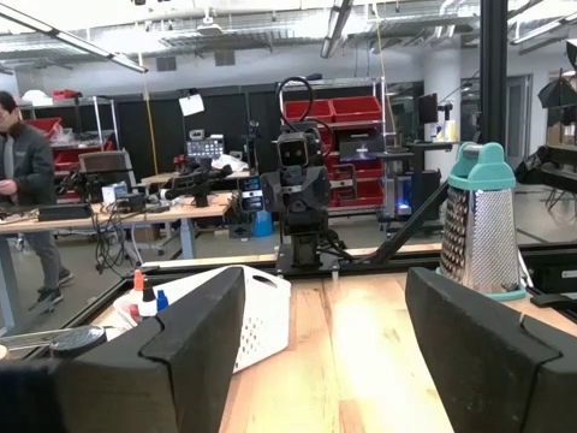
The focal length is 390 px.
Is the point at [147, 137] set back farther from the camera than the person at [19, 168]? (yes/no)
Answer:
Yes
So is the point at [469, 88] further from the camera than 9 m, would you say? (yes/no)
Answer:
No
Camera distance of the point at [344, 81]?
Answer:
4.61 m or so.
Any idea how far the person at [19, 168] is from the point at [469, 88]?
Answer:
Around 4.55 m.
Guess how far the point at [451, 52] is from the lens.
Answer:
About 4.71 m from the camera.
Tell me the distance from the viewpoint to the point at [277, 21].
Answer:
Close to 4.51 m.
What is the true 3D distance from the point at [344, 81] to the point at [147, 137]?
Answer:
It's about 2.42 m.
